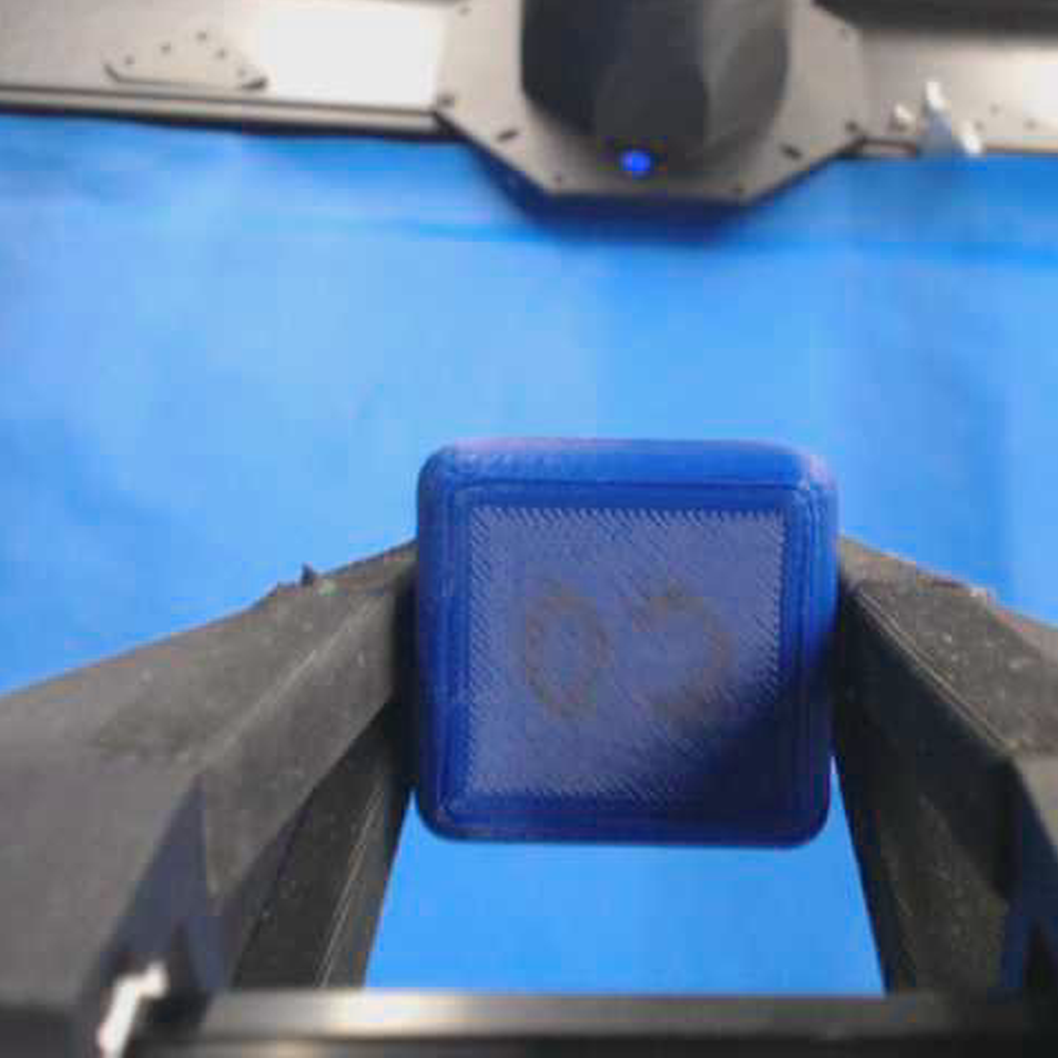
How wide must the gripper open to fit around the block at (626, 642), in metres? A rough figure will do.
0.04 metres or so.
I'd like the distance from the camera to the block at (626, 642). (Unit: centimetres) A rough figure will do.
It's roughly 14 centimetres from the lens.
